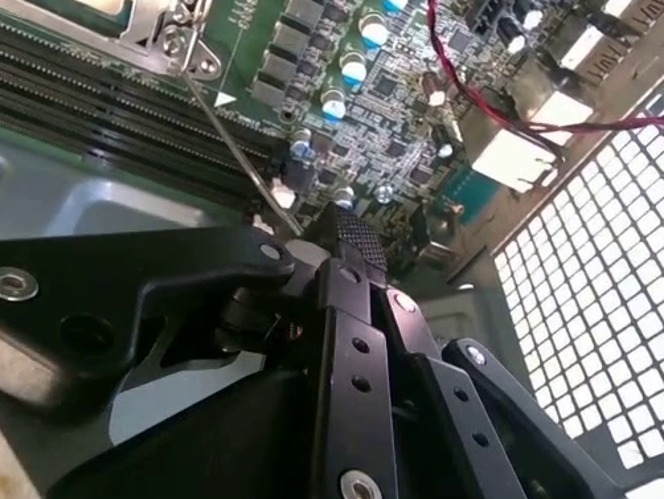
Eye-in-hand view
The real-world distance between the spot at pixel <45, 387> and the thin silver frame cpu cover located at <156, 16> is approximately 133mm.
The distance from the camera to the thin silver frame cpu cover located at <156, 16> comes out to 161mm.
The estimated depth of the spot at pixel <45, 387> from the camera is 63mm.
The spot at pixel <180, 156> sits 204mm from the camera.
The real-world distance between the spot at pixel <564, 197> and the spot at pixel <180, 156> is approximately 140mm.
Looking through the camera, the spot at pixel <511, 479> is about 75mm away.
